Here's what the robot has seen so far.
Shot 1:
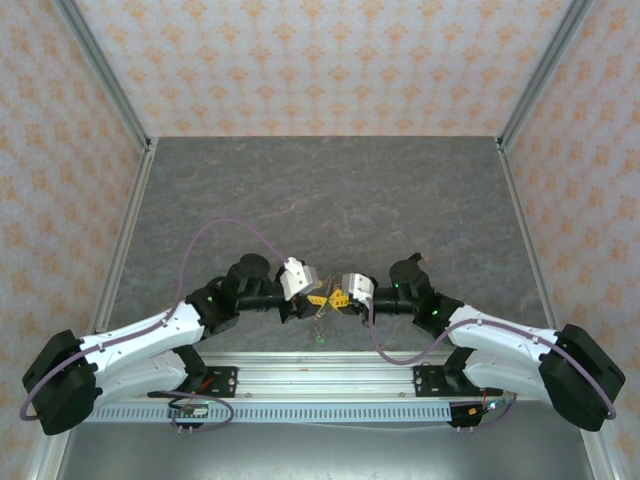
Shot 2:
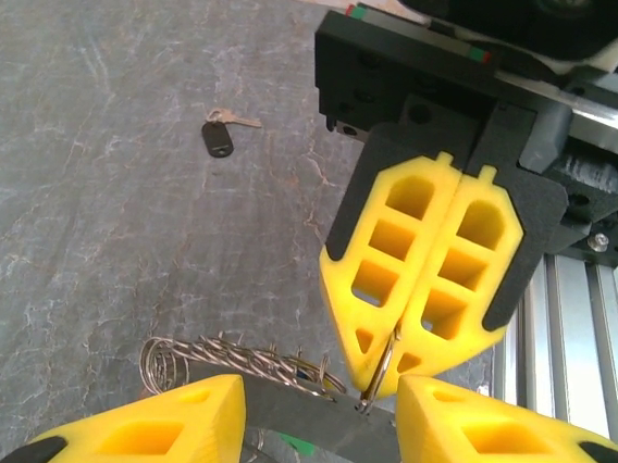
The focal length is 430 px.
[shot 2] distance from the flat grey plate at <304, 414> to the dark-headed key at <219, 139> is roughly thirty centimetres
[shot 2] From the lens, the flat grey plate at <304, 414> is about thirteen centimetres away.
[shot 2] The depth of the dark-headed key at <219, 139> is thirty-eight centimetres.
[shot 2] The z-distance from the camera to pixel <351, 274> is eleven centimetres.
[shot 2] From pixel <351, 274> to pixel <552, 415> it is twenty-one centimetres.
